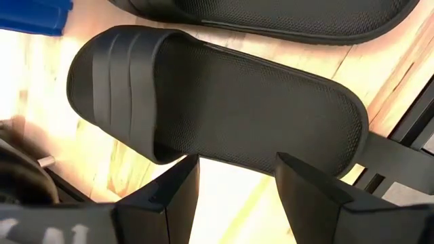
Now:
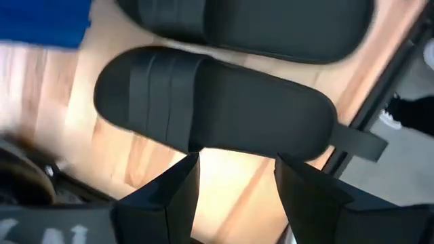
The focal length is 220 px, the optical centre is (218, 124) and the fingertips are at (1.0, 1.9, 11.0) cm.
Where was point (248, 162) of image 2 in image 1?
[247, 176]
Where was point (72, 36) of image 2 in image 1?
[50, 22]
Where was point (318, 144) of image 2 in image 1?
[342, 158]
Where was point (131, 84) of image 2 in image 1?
[93, 70]
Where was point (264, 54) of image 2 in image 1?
[261, 32]
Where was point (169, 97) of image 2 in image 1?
[129, 87]
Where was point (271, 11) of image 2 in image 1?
out of view
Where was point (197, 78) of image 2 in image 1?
[162, 60]
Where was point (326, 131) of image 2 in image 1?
[351, 141]
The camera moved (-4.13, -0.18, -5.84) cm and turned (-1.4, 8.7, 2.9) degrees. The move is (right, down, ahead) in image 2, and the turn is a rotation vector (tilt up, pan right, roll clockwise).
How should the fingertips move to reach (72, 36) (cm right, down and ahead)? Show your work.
In image 1: (50, 22)
Lens distortion: small
Corrected for the turn = (50, 22) rotated by (1.4, -8.7, -2.9) degrees = (-19, 11)
Shift in x = -19 − 72 = -91 px
Pixels from centre = -19 − 218 = -237 px
Depth = (focal length × move right − pixels from centre × move ahead) / shift = (220 × (-4.13) − (-237) × (-5.84)) / (-91) = (-908.6 − 1384.08) / (-91) = -2292.68 / (-91) = 25.2 cm
Right of the camera ≈ -16.9 cm
Down from the camera ≈ -10.2 cm
Offset = (right, down, depth) − fingertips = (-16.9, -10.2, 25.2) − (1.0, 1.9, 11.0) = (-17.9, -12.1, 14.2) cm
If I closed now, would that point be between the fingertips? no
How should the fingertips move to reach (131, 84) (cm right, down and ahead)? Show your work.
In image 1: (93, 70)
Lens distortion: small
Corrected for the turn = (93, 70) rotated by (1.4, -8.7, -2.9) degrees = (40, 66)
Shift in x = 40 − 131 = -91 px
Pixels from centre = 40 − 218 = -178 px
Depth = (focal length × move right − pixels from centre × move ahead) / shift = (220 × (-4.13) − (-178) × (-5.84)) / (-91) = (-908.6 − 1039.52) / (-91) = -1948.12 / (-91) = 21.4 cm
Right of the camera = (x − centre x) × depth / focal length = (131 − 218) × 21.4 / 220 = -8.5 cm
Down from the camera = (y − centre y) × depth / focal length = (84 − 124) × 21.4 / 220 = -3.9 cm
Offset = (right, down, depth) − fingertips = (-8.5, -3.9, 21.4) − (1.0, 1.9, 11.0) = (-9.5, -5.8, 10.4) cm
If I closed now, would that point be between the fingertips? no
